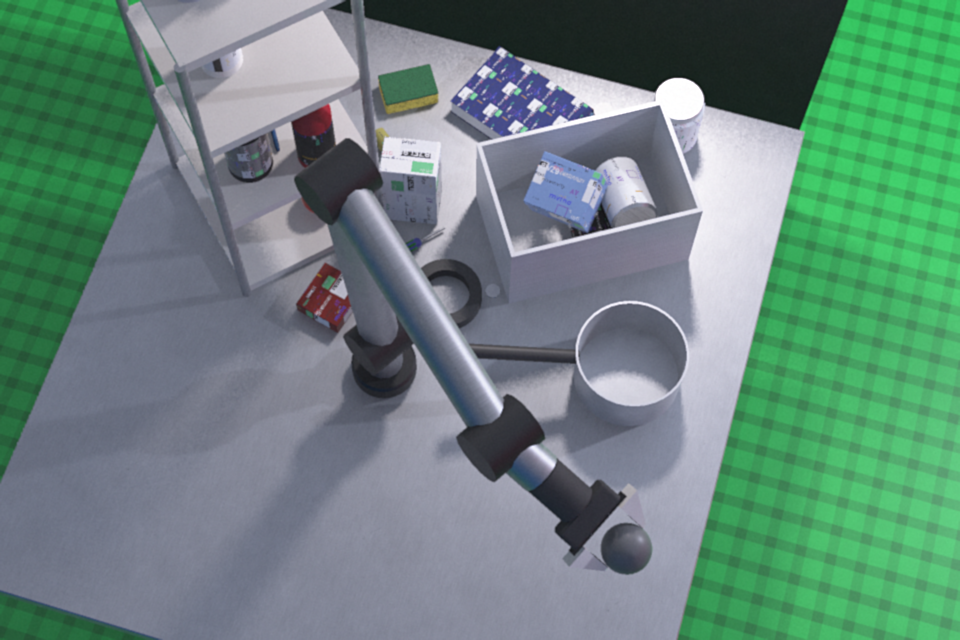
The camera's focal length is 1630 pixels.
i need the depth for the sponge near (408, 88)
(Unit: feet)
8.8 ft.
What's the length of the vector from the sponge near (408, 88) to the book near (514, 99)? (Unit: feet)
0.6 ft.
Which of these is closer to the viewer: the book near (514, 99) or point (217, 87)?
Point (217, 87).
